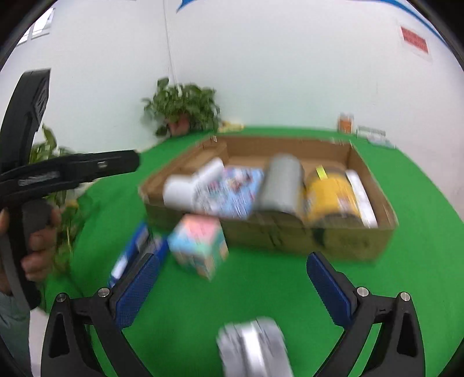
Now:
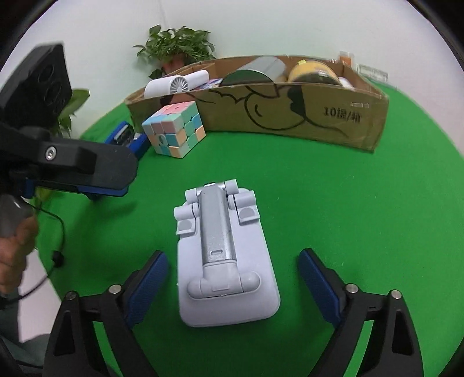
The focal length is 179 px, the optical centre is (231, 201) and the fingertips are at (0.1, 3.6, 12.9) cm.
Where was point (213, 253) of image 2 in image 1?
[256, 376]
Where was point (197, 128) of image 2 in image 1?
[221, 247]
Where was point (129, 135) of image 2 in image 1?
[149, 238]
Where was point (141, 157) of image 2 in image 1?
[164, 265]
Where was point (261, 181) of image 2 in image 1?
[282, 306]
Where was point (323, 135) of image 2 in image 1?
[336, 255]
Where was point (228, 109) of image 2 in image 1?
[253, 236]
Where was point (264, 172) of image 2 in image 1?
[284, 298]
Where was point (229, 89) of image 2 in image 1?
[259, 224]
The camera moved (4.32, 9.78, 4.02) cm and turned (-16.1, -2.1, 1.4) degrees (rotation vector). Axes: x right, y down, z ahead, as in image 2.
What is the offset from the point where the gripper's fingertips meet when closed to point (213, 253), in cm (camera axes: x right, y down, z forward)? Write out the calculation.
In image 1: (256, 376)
Lens distortion: too large to triangulate
Depth ≈ 10.7 cm
Right of the camera = (x - centre x) * depth / focal length = (213 - 231) * 10.7 / 179 = -1.1 cm
Down from the camera = (y - centre y) * depth / focal length = (253 - 201) * 10.7 / 179 = 3.1 cm
From the fingertips = (right, down, depth) - fingertips = (-1.1, 3.1, 10.7) - (0.1, 3.6, 12.9) = (-1.2, -0.5, -2.2) cm
Is that point where the fingertips would close? yes
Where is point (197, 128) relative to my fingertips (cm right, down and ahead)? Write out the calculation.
In image 1: (221, 247)
Lens distortion: too large to triangulate
Depth ≈ 22.4 cm
Right of the camera ≈ -4.6 cm
Down from the camera ≈ -9.8 cm
From the fingertips = (right, down, depth) - fingertips = (-4.6, -9.8, 22.4) - (0.1, 3.6, 12.9) = (-4.7, -13.4, 9.5) cm
Is that point where the fingertips would close? no
